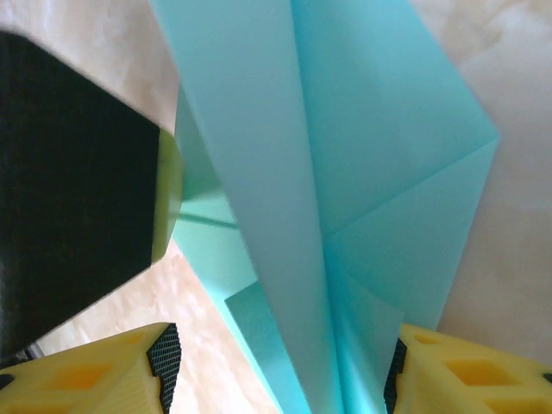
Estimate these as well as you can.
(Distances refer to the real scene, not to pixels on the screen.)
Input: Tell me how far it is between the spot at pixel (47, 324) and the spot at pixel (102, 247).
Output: 1.8 centimetres
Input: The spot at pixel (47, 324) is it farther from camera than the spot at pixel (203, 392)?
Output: no
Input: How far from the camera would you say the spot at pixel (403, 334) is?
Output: 8.0 centimetres
